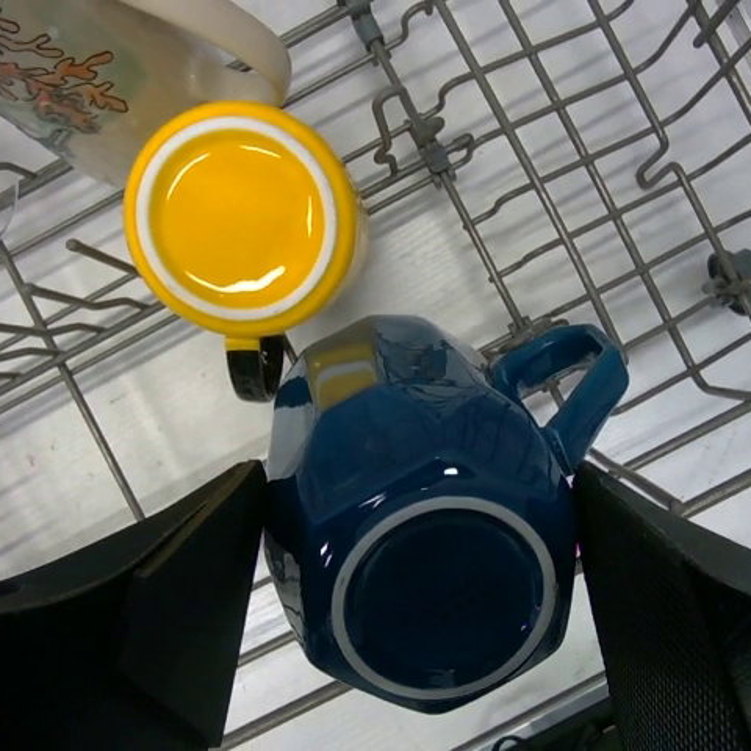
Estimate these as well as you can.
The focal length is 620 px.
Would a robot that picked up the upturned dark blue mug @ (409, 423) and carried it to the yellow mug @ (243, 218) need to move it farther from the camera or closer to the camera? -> Farther
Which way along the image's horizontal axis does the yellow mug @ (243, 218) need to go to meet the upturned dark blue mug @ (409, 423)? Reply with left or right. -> Right
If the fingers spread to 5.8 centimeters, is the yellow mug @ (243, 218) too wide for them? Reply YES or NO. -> YES
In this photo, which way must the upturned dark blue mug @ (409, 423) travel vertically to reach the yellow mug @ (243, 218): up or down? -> Up
